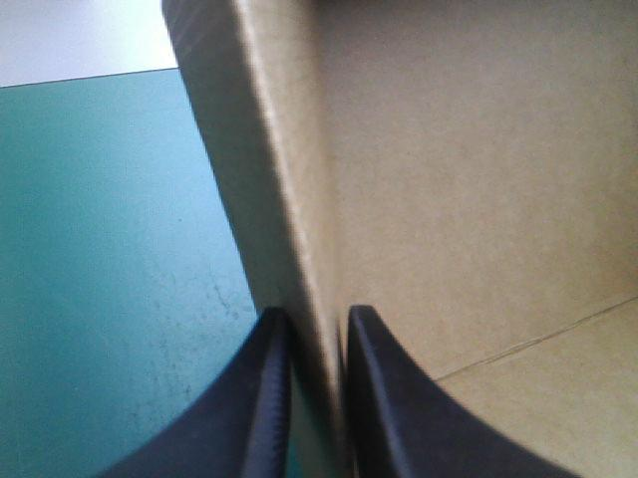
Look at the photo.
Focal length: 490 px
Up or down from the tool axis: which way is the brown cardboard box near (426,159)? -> up
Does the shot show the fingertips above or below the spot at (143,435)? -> above
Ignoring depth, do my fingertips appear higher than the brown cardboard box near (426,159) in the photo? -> no
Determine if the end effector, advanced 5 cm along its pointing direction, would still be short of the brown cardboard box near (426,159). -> yes
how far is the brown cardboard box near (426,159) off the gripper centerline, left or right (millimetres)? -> right by 42 mm
